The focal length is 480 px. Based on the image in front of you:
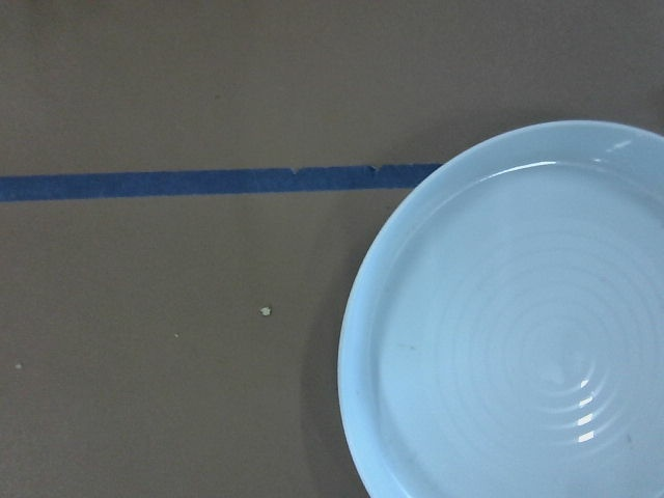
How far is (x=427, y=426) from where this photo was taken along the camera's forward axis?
186mm

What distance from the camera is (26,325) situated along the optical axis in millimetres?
184

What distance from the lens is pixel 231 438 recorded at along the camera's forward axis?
0.190m

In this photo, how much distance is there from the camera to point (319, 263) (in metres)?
0.191

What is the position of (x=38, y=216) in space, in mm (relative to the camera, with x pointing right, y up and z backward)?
(-111, 14, -183)

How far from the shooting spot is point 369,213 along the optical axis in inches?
7.54

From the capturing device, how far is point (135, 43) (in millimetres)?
183

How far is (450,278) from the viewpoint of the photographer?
18.5cm

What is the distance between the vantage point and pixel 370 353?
182mm

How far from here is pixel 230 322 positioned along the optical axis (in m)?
0.189

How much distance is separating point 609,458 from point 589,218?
0.316ft

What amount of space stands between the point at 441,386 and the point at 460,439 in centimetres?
2.2

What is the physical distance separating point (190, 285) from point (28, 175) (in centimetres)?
7.3

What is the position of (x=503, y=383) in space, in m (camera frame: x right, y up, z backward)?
(0.067, -0.052, -0.189)

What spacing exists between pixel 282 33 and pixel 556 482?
207 mm

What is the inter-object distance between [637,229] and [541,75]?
0.072 metres

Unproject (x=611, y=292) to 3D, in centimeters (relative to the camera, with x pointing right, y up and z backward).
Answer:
(11.0, -1.6, -19.0)

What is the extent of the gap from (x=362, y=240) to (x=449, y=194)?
0.038 m
